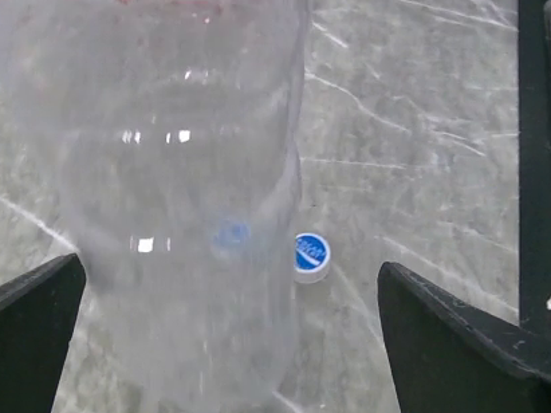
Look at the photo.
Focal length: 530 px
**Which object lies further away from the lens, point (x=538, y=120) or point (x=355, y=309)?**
point (x=538, y=120)

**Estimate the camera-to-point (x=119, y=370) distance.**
about 12.5 in

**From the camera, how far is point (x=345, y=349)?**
about 12.6 in

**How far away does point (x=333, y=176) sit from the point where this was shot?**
about 15.1 in

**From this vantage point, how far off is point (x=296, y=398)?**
about 12.0 in

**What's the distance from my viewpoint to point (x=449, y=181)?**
about 14.8 in

